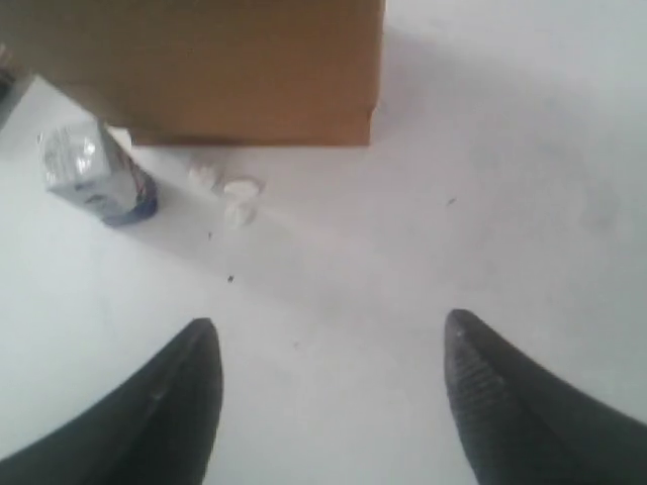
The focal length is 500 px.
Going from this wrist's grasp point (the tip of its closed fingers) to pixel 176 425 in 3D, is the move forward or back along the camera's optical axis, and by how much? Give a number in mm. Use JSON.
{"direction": "back", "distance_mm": 30}

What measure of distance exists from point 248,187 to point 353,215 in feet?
0.30

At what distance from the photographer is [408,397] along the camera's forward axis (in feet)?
1.24

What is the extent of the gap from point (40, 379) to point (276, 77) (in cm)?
28.6

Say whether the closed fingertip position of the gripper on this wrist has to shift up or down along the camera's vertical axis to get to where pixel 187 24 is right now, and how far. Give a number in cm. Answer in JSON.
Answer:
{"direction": "up", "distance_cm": 13.3}

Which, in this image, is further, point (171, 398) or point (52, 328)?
point (52, 328)

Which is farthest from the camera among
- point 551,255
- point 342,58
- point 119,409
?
point 551,255

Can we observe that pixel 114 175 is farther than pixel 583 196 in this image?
No

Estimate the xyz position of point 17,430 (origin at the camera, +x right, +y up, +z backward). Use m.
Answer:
(-0.224, -0.154, -0.369)

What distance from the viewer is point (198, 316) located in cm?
39.3

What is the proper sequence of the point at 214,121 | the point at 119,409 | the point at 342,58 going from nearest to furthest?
the point at 119,409 → the point at 342,58 → the point at 214,121

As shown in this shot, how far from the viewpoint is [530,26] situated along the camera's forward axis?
1.591 feet

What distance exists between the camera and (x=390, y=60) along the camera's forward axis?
470mm

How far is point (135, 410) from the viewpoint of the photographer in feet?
0.26

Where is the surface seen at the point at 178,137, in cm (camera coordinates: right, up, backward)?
(-11.8, 6.8, -41.0)

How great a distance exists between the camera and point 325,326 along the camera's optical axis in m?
0.39

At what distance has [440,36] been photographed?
48.0cm

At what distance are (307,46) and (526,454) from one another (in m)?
0.25

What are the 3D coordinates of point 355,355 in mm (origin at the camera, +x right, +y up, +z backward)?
(26, -104, -387)

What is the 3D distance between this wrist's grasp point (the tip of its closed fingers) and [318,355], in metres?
0.28

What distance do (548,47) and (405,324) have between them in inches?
11.80

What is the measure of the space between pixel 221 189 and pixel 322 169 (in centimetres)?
8.9

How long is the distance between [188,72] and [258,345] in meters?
0.21

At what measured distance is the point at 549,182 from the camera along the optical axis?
434mm

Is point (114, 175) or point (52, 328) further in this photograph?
point (52, 328)

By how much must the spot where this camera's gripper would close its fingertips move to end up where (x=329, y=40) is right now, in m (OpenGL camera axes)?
(0.002, 0.136, -0.163)

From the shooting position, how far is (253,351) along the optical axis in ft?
1.27
